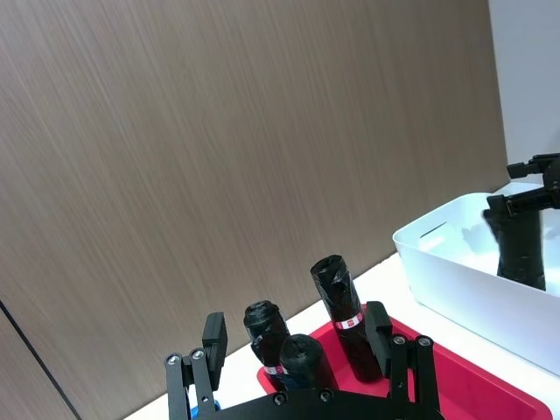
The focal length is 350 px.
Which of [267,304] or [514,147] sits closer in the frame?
[267,304]

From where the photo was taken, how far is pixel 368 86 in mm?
639

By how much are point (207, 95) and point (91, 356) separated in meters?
0.413

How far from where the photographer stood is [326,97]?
0.603 metres

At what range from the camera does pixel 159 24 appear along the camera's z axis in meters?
0.475

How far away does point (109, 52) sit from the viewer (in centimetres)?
45.3

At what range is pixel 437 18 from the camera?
69.0 centimetres

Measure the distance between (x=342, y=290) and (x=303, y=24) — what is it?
0.434 m

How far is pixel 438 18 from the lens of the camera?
27.27 inches

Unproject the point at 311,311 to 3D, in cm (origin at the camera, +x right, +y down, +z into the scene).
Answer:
(5.3, 19.1, 62.6)

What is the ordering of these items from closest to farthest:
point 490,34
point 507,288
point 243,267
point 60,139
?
point 507,288 → point 60,139 → point 243,267 → point 490,34

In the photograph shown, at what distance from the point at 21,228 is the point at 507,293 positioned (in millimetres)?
585

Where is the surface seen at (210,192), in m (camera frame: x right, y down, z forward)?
(-0.110, -0.020, 0.534)

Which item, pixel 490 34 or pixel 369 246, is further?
pixel 490 34

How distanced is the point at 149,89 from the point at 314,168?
0.292 metres

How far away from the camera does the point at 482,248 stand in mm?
599

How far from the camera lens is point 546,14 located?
0.667m

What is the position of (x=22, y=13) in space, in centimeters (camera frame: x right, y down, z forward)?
(-31.0, -23.0, 41.0)

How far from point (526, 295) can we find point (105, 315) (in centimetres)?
52.6

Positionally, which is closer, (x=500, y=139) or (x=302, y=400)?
(x=302, y=400)

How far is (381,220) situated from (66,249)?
542 mm

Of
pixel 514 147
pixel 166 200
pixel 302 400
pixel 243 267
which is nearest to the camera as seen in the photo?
pixel 302 400

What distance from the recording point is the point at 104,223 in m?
0.474
